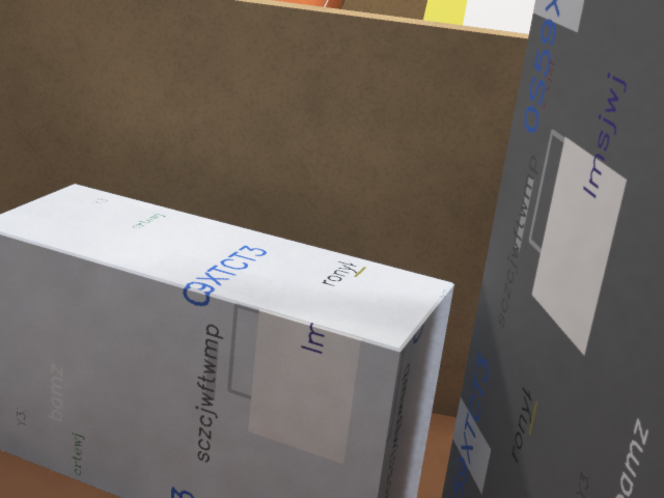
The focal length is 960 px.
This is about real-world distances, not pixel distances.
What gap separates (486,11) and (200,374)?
0.691ft

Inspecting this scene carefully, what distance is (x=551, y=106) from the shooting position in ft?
0.863

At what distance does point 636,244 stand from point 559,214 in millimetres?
40

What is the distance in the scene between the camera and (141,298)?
1.046ft

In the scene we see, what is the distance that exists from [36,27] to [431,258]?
194mm

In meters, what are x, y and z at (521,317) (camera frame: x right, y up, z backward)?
(0.054, -0.020, -0.278)

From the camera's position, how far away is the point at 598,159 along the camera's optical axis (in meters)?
0.236

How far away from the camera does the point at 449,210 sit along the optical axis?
39.9 cm

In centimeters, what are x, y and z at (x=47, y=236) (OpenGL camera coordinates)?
(-10.1, 0.5, -33.6)

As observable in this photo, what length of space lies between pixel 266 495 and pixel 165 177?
0.156m

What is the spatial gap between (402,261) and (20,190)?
0.578 ft

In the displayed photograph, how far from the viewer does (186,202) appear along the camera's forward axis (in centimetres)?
41.9

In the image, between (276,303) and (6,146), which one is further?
(6,146)

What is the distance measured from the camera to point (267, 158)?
1.330ft

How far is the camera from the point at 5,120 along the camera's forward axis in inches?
16.55

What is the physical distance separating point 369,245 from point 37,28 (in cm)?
16.9

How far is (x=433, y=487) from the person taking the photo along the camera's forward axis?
38.3 centimetres

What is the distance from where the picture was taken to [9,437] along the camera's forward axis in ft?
1.198

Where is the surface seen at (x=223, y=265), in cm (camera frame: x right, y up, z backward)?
(-3.8, -0.6, -33.0)
